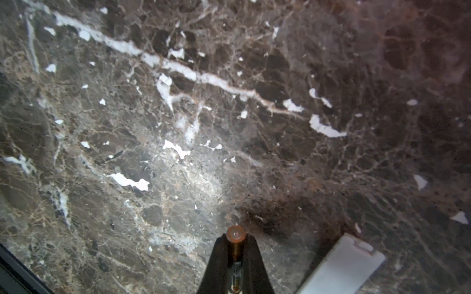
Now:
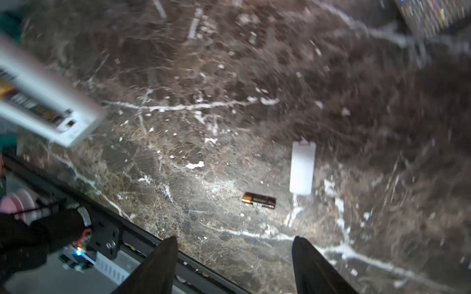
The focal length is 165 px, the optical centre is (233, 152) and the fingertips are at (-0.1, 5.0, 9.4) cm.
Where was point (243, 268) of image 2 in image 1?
out of view
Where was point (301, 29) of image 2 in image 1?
out of view
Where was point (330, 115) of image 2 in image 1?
[430, 211]
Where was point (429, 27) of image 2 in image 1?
out of view
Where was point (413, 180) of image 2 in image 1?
out of view
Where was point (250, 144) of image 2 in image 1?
[253, 194]
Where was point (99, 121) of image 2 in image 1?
out of view
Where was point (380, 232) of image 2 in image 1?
out of view
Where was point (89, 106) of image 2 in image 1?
out of view
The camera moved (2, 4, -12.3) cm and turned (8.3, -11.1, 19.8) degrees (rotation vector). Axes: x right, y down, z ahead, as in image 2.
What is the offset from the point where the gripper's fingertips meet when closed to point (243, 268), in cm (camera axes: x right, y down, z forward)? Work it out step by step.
Same point in image 1: out of view, so can't triangulate
Estimated depth ~ 23.7 cm
Right of the camera ~ 1.4 cm
Down from the camera ~ 15.6 cm
Offset = (right, down, depth) - fingertips = (1.4, 15.6, 23.7) - (-0.1, 5.0, 9.4) = (1.5, 10.6, 14.3) cm
Between the fingers? no
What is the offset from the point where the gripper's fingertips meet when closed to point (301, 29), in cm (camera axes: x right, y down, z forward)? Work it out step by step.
Same point in image 1: out of view, so can't triangulate
Estimated depth ~ 19.2 cm
Right of the camera ~ 8.0 cm
Down from the camera ~ -13.4 cm
Offset = (right, down, depth) - fingertips = (8.0, -13.4, 19.2) - (-0.1, 5.0, 9.4) = (8.1, -18.4, 9.8) cm
Between the fingers? no
